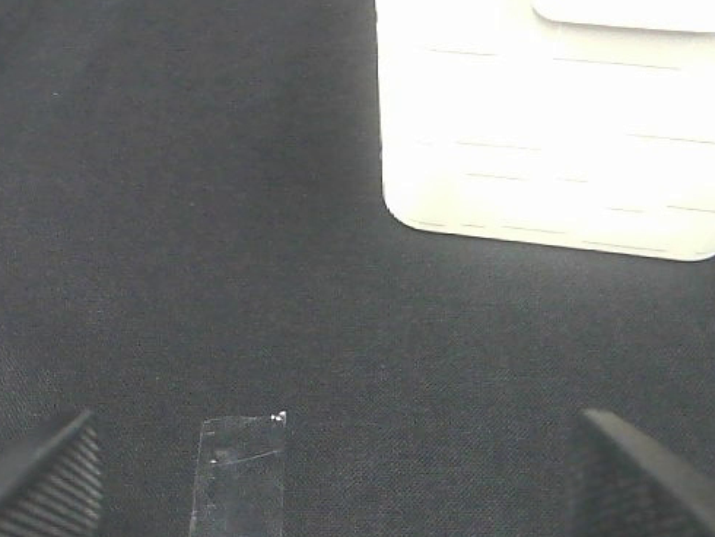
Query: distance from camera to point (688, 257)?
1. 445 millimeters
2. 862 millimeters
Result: 1
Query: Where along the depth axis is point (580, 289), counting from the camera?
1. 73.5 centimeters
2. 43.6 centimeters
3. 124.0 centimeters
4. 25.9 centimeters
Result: 2
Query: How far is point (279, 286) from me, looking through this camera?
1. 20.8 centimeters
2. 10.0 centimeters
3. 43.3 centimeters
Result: 3
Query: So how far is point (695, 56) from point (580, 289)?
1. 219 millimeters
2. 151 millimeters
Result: 2
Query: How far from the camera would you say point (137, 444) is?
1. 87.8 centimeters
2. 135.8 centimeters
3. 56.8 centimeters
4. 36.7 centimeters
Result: 4
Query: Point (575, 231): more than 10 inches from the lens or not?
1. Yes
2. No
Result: 1
